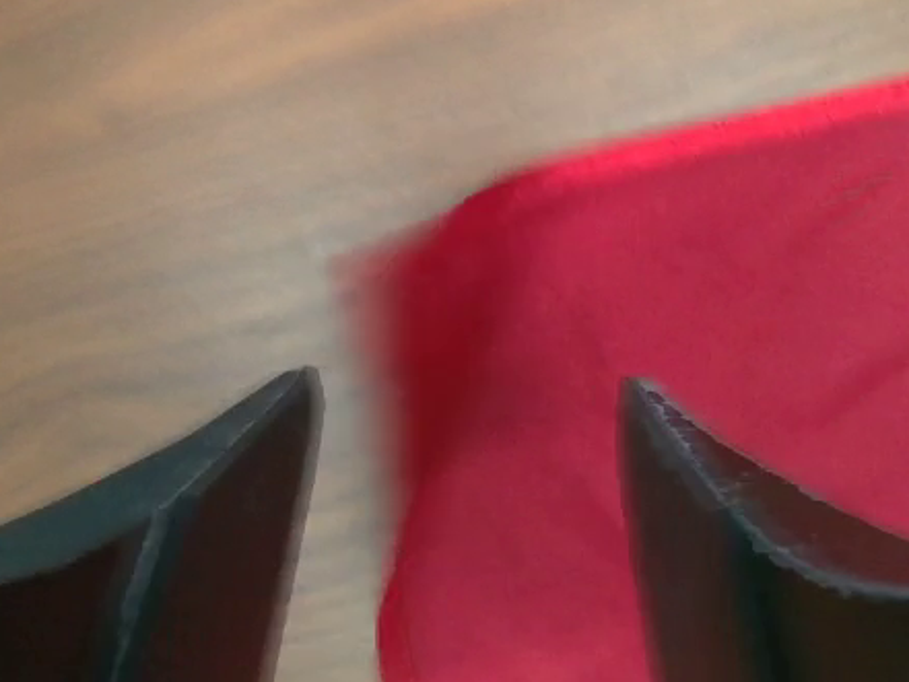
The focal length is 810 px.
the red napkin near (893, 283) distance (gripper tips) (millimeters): 121
